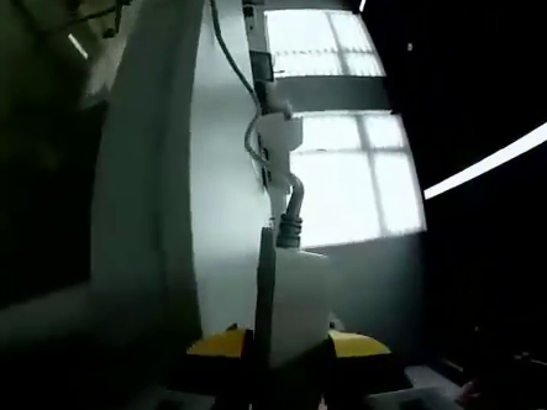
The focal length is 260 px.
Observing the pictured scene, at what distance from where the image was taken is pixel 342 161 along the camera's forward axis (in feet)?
8.983

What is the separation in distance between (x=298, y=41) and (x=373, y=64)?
1131 millimetres

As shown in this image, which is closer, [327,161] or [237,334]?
[237,334]

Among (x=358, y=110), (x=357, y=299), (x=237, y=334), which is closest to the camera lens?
(x=237, y=334)

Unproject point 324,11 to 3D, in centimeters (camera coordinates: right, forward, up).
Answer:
(81.2, 341.9, 325.4)

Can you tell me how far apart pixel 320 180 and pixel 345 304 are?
130.5cm

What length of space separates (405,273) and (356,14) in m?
4.190

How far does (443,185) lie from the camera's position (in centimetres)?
218.0

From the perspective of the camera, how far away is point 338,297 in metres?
2.447

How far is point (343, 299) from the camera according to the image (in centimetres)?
244.0

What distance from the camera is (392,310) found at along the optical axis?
7.953 feet

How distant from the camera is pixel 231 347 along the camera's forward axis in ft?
0.304

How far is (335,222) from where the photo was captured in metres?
2.588

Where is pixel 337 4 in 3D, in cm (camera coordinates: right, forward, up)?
(110.1, 351.3, 359.6)

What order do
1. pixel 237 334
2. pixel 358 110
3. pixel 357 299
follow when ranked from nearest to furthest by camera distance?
pixel 237 334 → pixel 357 299 → pixel 358 110

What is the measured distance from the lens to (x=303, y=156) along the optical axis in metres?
2.733

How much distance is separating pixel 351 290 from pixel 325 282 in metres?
2.618

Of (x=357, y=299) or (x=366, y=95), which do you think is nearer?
(x=357, y=299)

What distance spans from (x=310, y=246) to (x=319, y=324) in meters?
2.491

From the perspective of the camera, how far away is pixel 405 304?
2.436m

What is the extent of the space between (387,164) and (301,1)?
3.258m

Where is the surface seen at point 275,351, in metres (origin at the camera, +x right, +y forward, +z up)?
(0.001, 0.091, -0.058)

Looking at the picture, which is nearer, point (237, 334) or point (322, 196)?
point (237, 334)
